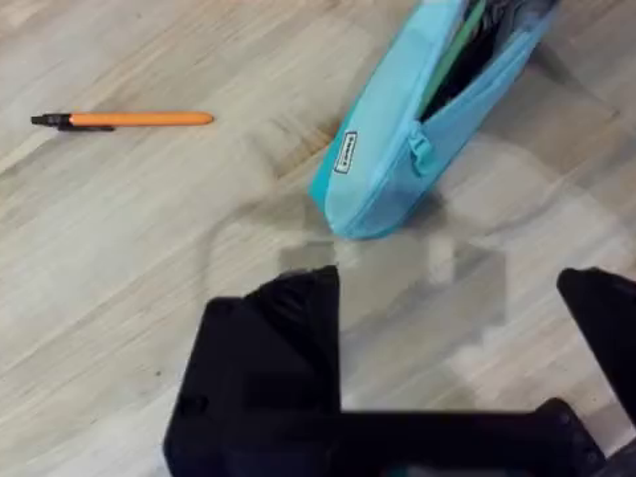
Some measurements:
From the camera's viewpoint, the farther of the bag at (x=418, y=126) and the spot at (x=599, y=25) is the spot at (x=599, y=25).
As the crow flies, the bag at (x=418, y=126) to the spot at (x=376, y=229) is ninety-one millimetres.
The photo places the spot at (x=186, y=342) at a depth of four hundred ten millimetres.
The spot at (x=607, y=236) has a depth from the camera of four hundred three millimetres.
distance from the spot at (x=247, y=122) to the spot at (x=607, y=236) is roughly three hundred twenty-two millimetres
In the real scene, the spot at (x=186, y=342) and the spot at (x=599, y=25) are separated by four hundred forty-two millimetres, point to point.
